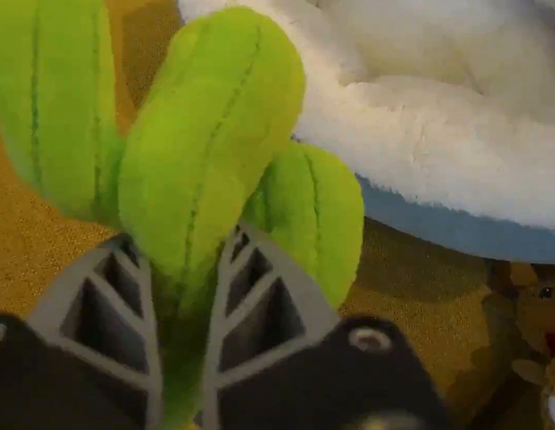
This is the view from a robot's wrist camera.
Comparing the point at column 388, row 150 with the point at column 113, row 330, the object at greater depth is the point at column 388, row 150.
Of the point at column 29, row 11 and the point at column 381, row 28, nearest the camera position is the point at column 29, row 11.
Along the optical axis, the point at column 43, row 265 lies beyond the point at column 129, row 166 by 8.0 inches.
